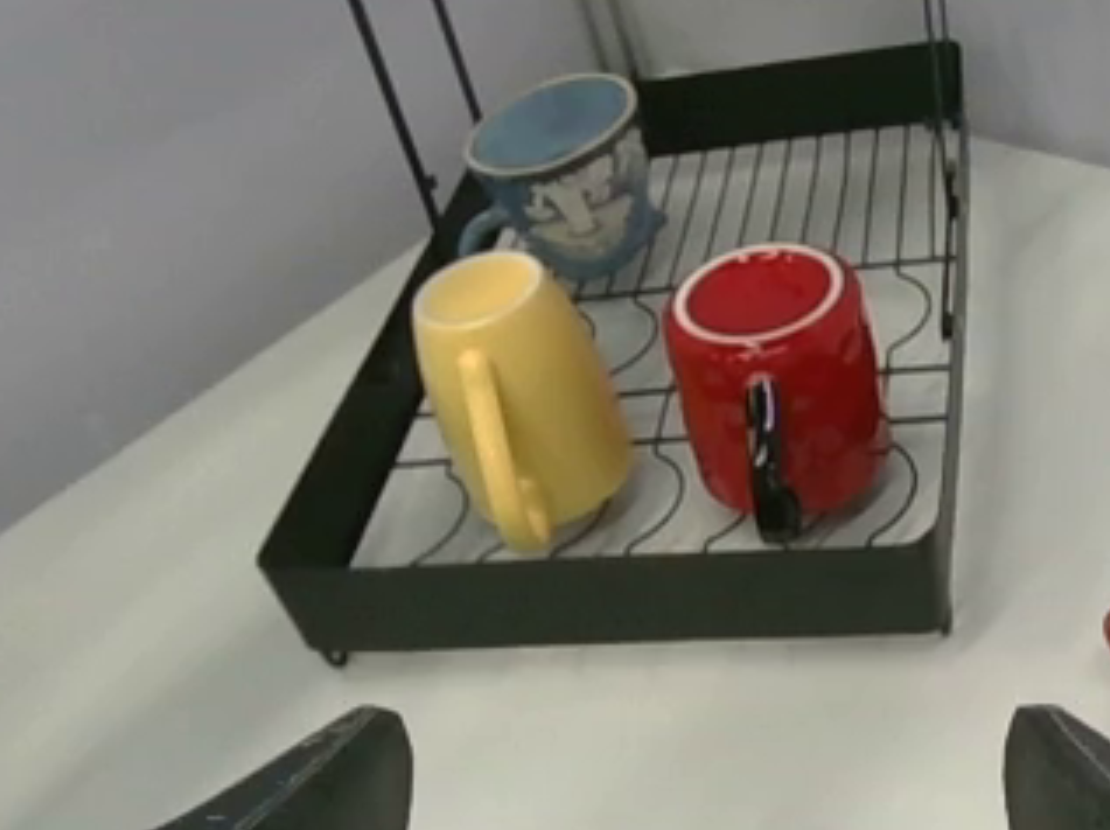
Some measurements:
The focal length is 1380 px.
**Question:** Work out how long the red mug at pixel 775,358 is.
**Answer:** about 114 mm

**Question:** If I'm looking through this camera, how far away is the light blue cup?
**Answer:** about 698 mm

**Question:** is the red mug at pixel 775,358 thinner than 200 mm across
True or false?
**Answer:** true

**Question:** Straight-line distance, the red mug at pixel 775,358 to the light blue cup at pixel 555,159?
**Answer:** about 232 mm

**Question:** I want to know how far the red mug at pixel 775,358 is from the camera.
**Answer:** about 534 mm

